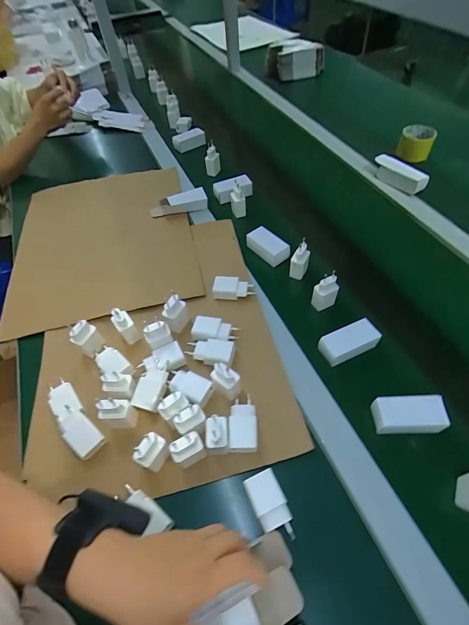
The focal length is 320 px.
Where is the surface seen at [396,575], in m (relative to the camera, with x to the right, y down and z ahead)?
(0.185, 0.301, 0.343)

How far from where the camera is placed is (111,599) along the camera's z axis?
0.730 feet

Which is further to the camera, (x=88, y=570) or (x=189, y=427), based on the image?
(x=189, y=427)

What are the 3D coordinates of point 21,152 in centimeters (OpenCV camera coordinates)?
(-59.0, -44.0, 91.2)

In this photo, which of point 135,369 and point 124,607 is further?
point 135,369

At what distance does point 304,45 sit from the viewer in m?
1.19

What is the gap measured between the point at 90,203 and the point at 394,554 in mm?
926

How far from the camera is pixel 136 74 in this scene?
4.330 feet

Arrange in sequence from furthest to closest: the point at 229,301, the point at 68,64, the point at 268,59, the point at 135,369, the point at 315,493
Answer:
the point at 68,64 > the point at 268,59 > the point at 229,301 > the point at 135,369 > the point at 315,493

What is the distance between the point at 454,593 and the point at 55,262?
943 mm

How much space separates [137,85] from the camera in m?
1.41

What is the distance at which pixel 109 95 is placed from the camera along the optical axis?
1.18 meters

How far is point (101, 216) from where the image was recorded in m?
0.81

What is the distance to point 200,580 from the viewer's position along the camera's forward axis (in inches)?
9.40

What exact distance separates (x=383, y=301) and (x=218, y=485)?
2.198 feet

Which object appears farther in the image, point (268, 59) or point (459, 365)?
point (268, 59)

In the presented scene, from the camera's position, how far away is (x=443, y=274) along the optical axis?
756mm

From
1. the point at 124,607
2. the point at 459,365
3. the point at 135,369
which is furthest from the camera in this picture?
the point at 459,365

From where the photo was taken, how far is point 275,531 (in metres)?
0.36

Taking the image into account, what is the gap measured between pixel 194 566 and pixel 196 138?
40.31 inches

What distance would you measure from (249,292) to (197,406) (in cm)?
24.2

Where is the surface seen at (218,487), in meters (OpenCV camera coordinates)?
(-0.022, 0.237, 0.415)

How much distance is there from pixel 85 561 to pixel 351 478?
0.33 metres
